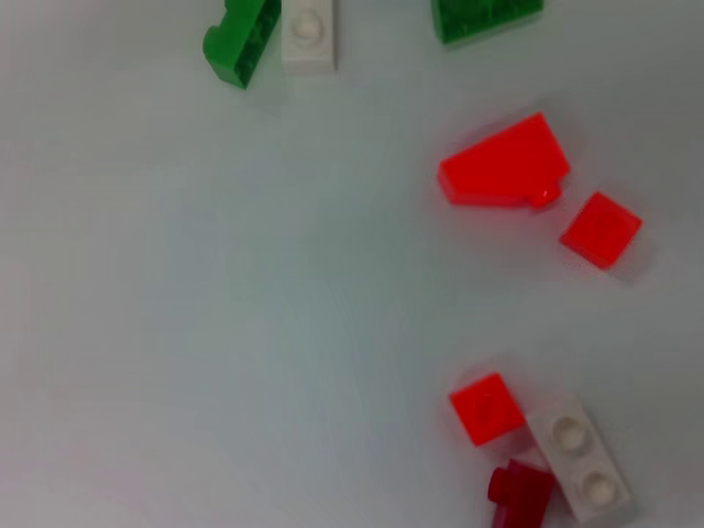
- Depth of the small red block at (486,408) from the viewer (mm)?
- about 187mm
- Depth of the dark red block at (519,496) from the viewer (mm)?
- about 178mm
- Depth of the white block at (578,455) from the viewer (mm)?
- about 183mm
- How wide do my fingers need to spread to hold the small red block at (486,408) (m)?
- about 0.016m
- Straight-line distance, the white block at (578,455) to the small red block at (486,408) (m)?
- about 0.027m
